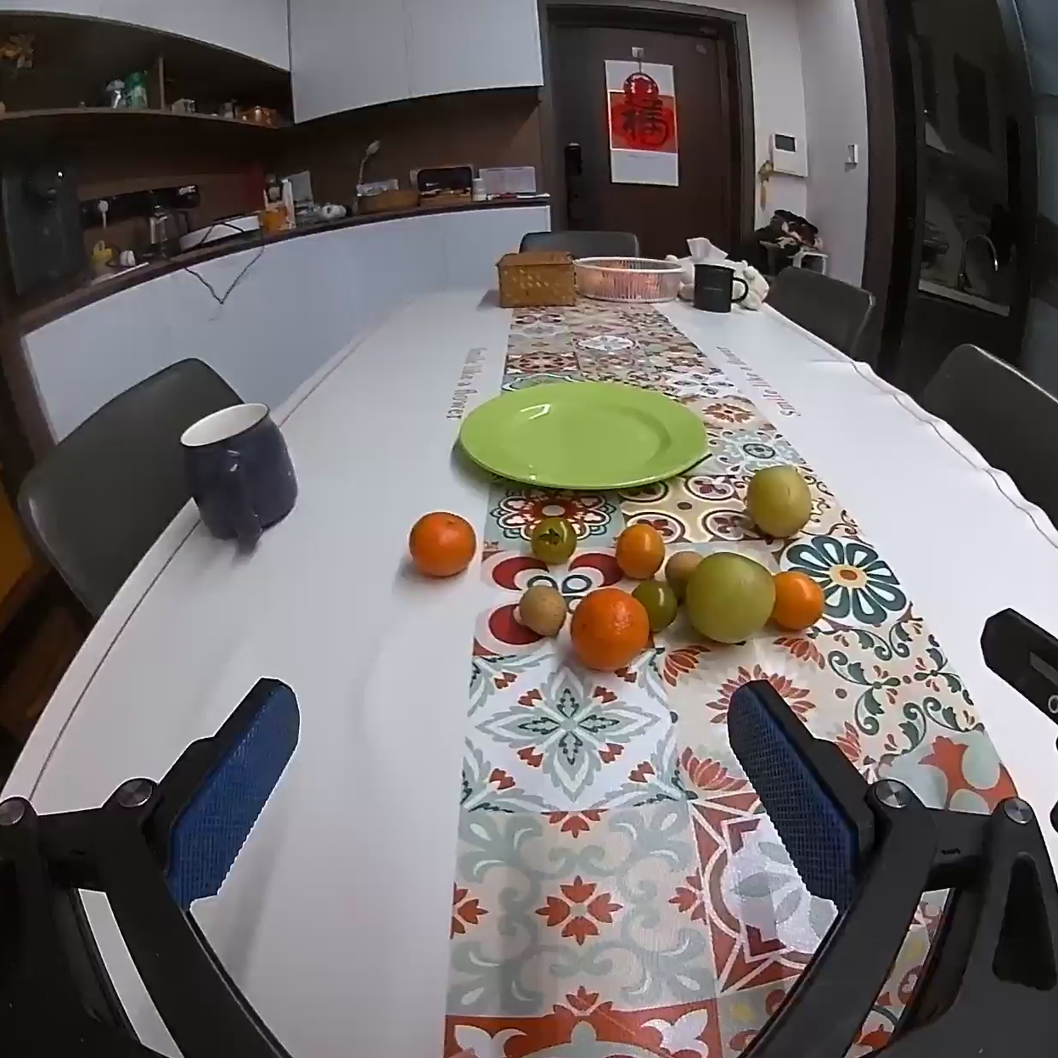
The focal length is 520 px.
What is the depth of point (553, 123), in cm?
175.6
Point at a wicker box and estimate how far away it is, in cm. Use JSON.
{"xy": [540, 278], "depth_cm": 96.1}
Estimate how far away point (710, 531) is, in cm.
35.0
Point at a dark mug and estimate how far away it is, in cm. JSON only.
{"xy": [238, 466], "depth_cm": 33.2}
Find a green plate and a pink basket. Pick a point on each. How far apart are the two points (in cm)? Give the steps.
Green plate: pixel (549, 435), depth ≈ 47.4 cm
Pink basket: pixel (601, 278), depth ≈ 100.8 cm
Gap across the image ≈ 48.3 cm
Depth gap = 100.8 - 47.4 = 53.4 cm
Total distance = sqrt(gap across the image^2 + depth gap^2) = sqrt(48.3^2 + 53.4^2) = 72.0 cm
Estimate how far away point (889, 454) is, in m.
0.439
